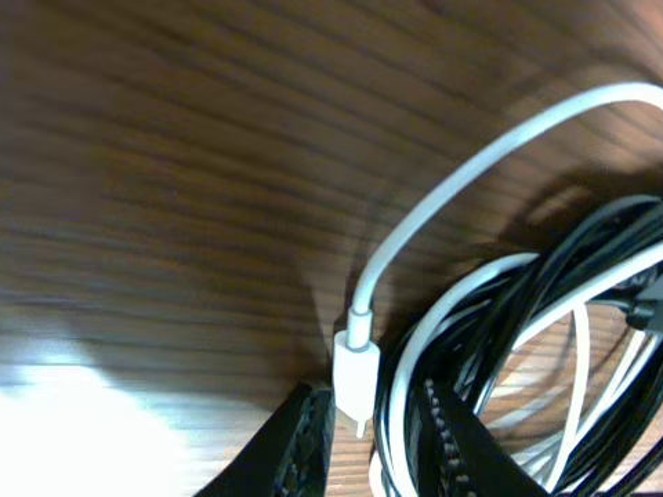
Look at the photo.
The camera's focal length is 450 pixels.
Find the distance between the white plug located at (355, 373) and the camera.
3.6 inches
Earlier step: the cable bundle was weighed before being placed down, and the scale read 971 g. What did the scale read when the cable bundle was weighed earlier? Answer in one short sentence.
The scale read 971 g.
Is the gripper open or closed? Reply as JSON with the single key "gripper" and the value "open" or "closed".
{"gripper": "open"}
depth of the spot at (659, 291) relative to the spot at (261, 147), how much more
1.3 inches
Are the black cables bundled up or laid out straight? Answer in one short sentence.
The black cables are bundled up.
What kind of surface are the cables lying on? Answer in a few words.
A brown wood-grain surface
